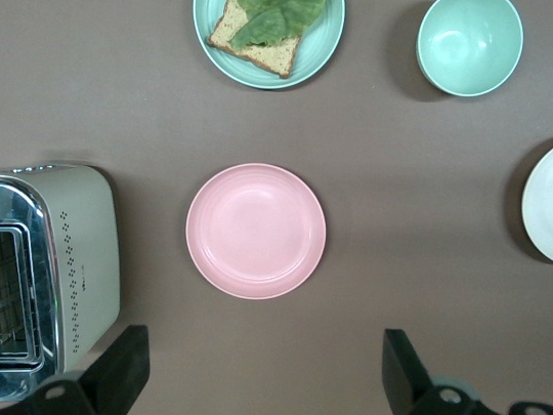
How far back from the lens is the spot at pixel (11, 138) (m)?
Approx. 0.574 meters
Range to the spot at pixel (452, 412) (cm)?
Approx. 9.7 centimeters
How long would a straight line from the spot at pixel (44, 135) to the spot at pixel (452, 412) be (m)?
Approx. 0.624 meters
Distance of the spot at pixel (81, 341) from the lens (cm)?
Approx. 48.3 centimeters
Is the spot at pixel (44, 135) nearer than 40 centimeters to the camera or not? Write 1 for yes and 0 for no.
0
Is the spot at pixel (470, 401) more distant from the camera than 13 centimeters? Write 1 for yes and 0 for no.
0
